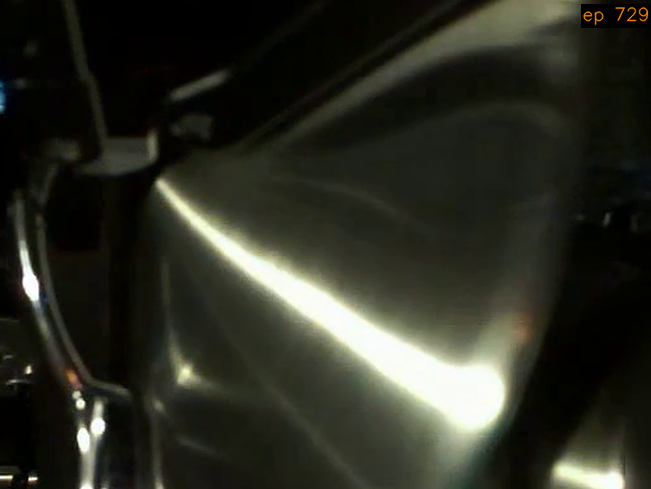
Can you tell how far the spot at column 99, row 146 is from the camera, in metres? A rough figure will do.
Estimated at 0.13 meters.
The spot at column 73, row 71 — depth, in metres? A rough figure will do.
Its depth is about 0.10 meters.
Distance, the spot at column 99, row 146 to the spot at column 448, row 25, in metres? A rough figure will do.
About 0.05 meters apart.
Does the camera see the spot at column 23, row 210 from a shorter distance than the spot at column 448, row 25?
no
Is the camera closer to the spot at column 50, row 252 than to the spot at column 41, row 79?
no
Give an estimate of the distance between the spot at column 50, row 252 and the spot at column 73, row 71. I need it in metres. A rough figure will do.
It's about 0.06 meters.
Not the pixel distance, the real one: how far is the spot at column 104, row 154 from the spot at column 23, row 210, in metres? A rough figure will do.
I'd say 0.02 meters.
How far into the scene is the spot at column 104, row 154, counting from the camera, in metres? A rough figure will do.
About 0.14 meters from the camera.
